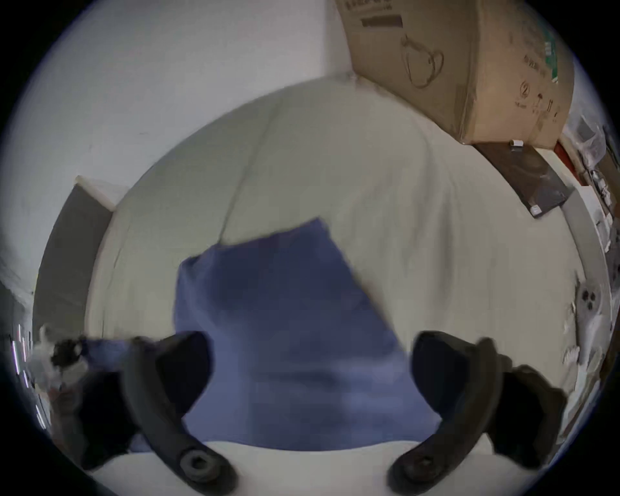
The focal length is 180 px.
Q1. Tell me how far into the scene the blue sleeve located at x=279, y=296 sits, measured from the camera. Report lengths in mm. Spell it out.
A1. One hundred seventy-four millimetres.

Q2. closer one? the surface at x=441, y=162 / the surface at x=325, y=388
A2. The surface at x=325, y=388.

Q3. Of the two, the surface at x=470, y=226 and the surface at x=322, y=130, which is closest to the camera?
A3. The surface at x=470, y=226.

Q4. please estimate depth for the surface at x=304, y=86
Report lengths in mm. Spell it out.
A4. Four hundred sixty-seven millimetres.

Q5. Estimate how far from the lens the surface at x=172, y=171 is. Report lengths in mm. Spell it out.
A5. Four hundred thirty-eight millimetres.

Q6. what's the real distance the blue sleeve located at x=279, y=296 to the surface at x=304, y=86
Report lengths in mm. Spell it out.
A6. Six hundred seventy millimetres.

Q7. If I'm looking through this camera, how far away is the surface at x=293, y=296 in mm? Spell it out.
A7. One hundred seventy-one millimetres.

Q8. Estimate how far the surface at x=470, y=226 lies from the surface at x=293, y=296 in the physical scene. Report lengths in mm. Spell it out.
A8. Two hundred nine millimetres.

